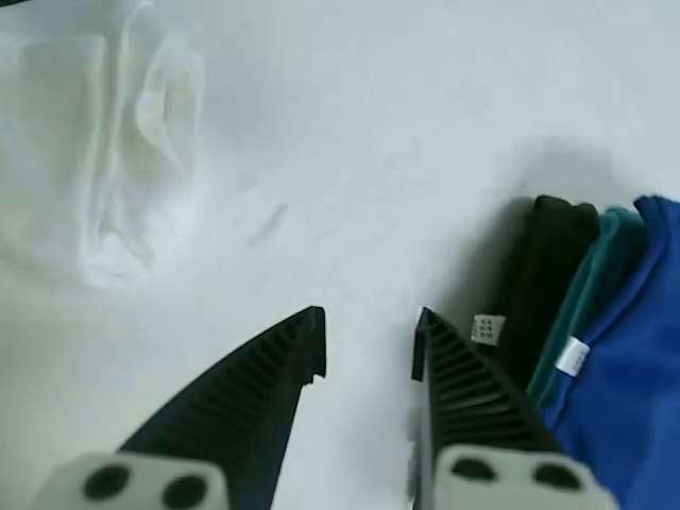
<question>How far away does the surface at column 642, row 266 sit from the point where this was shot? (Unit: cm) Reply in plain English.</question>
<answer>The camera is 18.7cm from the surface at column 642, row 266.</answer>
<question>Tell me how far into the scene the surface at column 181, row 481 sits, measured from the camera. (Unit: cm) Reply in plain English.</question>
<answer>Approximately 7.2cm.</answer>
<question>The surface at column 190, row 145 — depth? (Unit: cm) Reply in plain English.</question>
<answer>The depth is 21.2cm.</answer>
